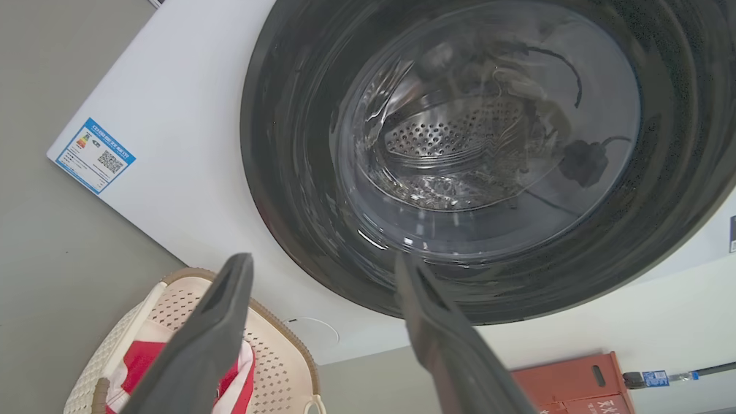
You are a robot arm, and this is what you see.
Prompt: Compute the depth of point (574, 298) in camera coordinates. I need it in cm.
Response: It's 48.4 cm away.

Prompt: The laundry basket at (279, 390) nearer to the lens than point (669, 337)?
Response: yes

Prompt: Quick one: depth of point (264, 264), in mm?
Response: Roughly 538 mm from the viewpoint.

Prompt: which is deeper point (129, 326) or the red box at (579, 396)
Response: The red box at (579, 396) sits farther back.

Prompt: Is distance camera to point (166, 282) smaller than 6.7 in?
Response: no

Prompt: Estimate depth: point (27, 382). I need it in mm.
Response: Depth: 338 mm.

